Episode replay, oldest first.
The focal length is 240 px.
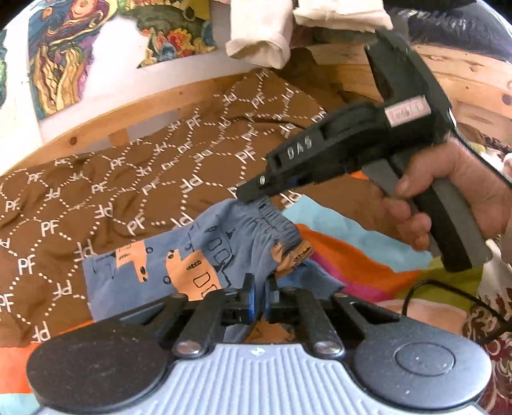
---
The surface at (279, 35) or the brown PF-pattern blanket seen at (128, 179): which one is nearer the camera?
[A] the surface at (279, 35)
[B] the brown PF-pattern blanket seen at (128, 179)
A
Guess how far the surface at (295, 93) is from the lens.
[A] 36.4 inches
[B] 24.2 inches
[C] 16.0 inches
C
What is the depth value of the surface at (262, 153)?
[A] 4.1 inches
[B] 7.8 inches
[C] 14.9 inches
C
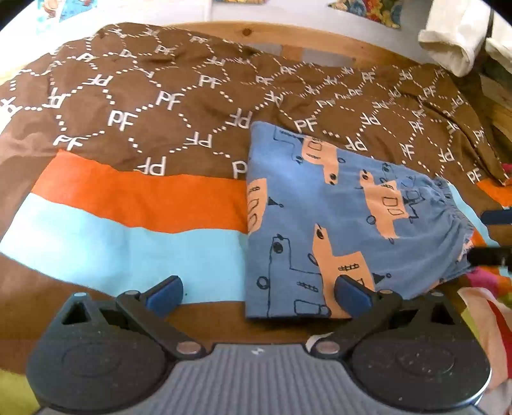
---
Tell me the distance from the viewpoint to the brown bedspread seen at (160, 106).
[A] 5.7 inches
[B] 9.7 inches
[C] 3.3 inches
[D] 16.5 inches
B
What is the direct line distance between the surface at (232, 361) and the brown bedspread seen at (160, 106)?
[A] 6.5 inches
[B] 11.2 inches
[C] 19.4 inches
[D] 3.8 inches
B
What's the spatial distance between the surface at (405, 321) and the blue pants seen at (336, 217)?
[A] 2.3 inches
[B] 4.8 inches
B
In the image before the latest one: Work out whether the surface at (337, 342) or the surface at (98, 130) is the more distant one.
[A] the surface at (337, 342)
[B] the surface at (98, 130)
B
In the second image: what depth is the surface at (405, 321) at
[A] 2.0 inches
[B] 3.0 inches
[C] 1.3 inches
B
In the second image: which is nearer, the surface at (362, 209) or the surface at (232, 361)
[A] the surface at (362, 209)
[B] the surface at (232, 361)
B
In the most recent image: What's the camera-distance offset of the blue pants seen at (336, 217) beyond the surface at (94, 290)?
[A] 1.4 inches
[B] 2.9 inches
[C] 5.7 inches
B
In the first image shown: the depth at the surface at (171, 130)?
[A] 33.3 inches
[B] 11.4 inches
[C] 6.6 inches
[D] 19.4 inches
D
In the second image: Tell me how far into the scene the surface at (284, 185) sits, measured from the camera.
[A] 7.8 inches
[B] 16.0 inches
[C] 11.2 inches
A
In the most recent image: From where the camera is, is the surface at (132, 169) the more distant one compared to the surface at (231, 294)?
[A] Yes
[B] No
A
